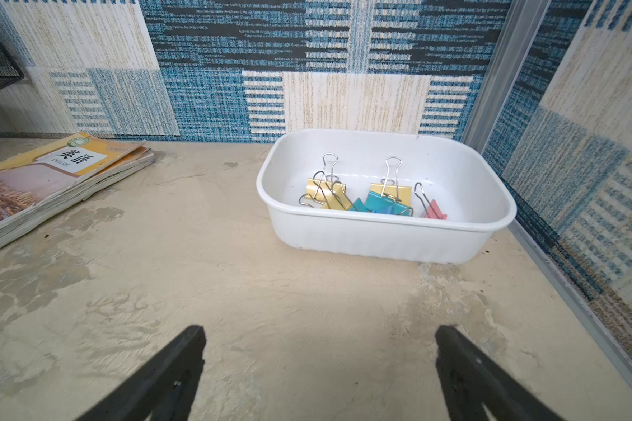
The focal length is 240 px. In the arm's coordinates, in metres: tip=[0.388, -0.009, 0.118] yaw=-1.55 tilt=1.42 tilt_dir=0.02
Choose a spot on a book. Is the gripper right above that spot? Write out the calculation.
Book: pixel (35, 184)
Where the gripper would land: below the image
Gap right in the image: about -0.375 m
Gap up in the image: about 0.222 m
Image right, in the arm's axes = (cos(yaw), sin(yaw)) = (cos(-1.55), sin(-1.55)) = (0.021, -1.000)
Image up, in the arm's axes = (-sin(yaw), cos(yaw)) = (1.000, 0.021)
Move = gap right * image right + gap up * image up = -0.375 * (0.021, -1.000) + 0.222 * (1.000, 0.021) = (0.214, 0.380) m
Target = tip + move = (0.388, -0.009) + (0.214, 0.380) = (0.602, 0.371) m
Length of the move = sqrt(0.214^2 + 0.380^2) = 0.436 m
Lined up (within 0.02 m)? 0.436 >= 0.02, so no
